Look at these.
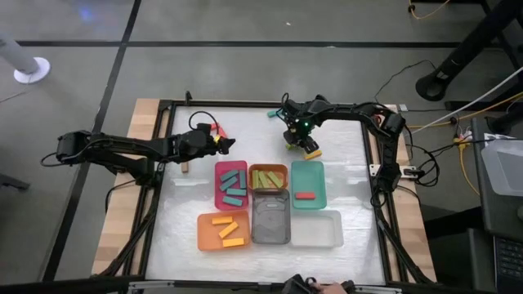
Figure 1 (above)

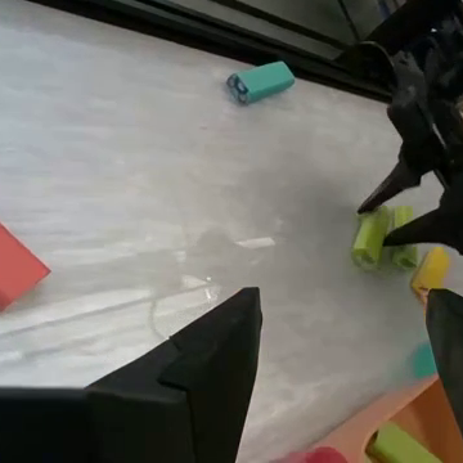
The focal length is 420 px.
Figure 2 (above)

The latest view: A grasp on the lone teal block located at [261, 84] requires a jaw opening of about 2.6cm.
